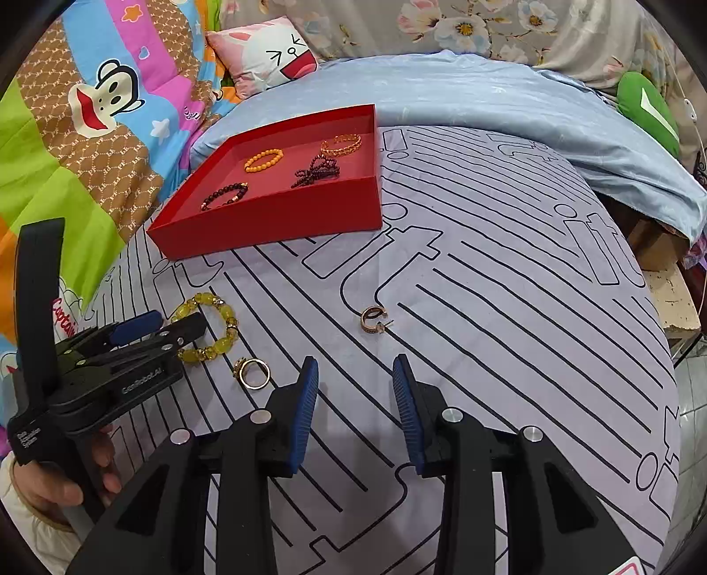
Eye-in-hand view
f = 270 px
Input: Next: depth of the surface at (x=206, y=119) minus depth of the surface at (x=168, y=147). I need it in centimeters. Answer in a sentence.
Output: Along the optical axis, the surface at (x=206, y=119) is offset behind the surface at (x=168, y=147) by 11.5 cm.
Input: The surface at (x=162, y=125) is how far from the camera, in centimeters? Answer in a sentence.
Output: In this image, the depth of the surface at (x=162, y=125) is roughly 37.1 cm.
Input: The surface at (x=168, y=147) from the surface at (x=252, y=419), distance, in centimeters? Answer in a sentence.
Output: The actual distance between the surface at (x=168, y=147) and the surface at (x=252, y=419) is close to 60.1 cm.
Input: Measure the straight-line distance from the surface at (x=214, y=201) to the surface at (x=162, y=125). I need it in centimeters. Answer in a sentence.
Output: The 3D distance between the surface at (x=214, y=201) and the surface at (x=162, y=125) comes to 30.9 cm.
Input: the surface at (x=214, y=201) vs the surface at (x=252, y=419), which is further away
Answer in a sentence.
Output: Of the surface at (x=214, y=201) and the surface at (x=252, y=419), the one with the larger depth is the surface at (x=214, y=201).
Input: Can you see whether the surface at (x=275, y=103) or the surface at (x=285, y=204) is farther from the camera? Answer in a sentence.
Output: Between the surface at (x=275, y=103) and the surface at (x=285, y=204), the greater distance from the camera belongs to the surface at (x=275, y=103).
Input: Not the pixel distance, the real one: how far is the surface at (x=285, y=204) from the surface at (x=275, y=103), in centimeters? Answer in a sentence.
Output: In the real scene, the surface at (x=285, y=204) and the surface at (x=275, y=103) are separated by 50.0 cm, point to point.
